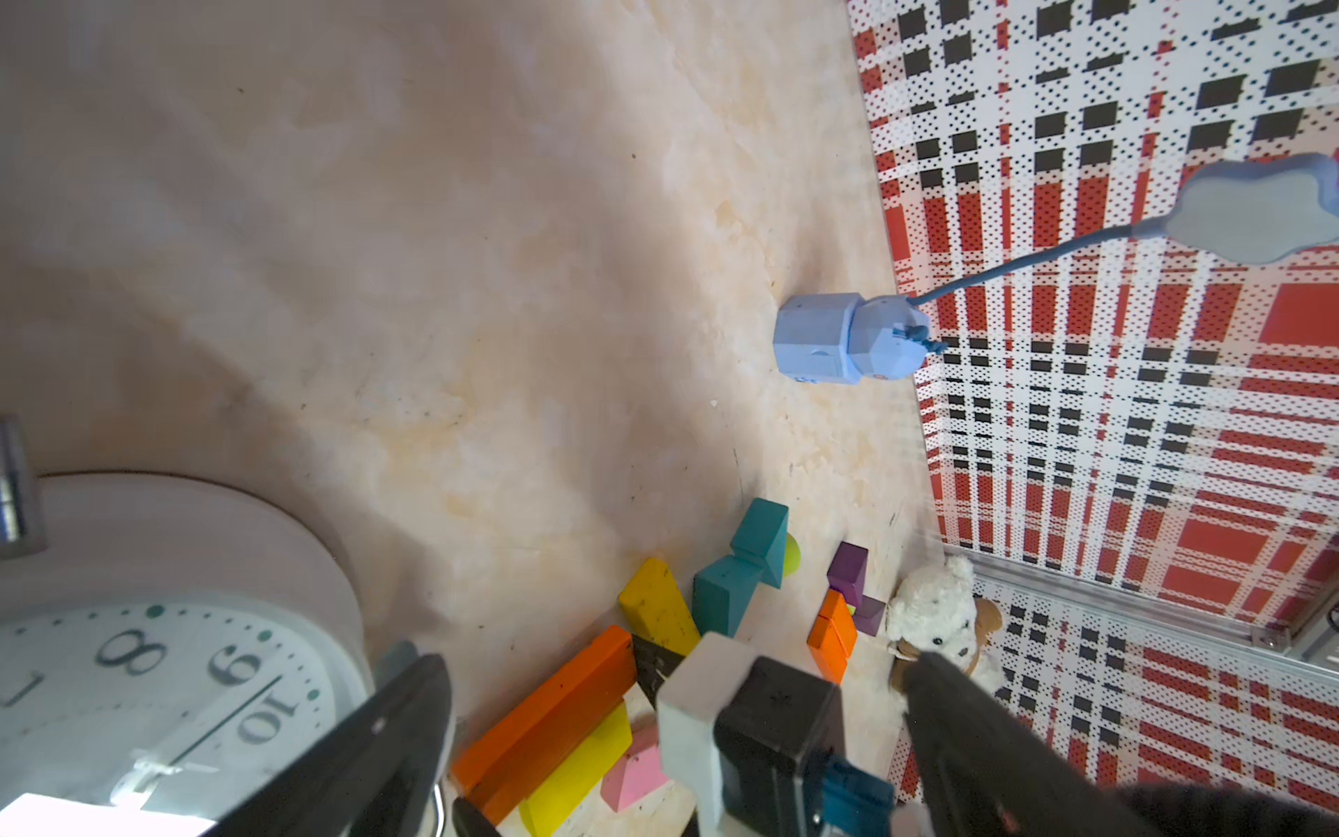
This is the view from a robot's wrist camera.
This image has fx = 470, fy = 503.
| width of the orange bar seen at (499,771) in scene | 33 millimeters. |
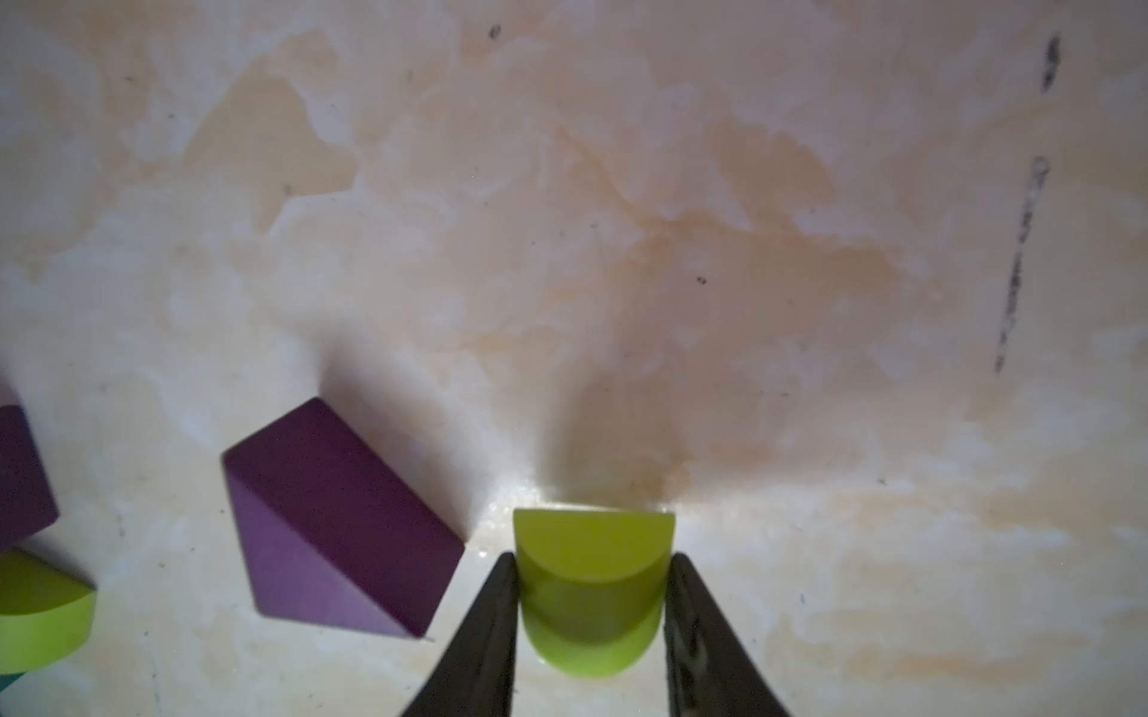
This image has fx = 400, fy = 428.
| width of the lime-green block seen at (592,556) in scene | 29 millimeters. |
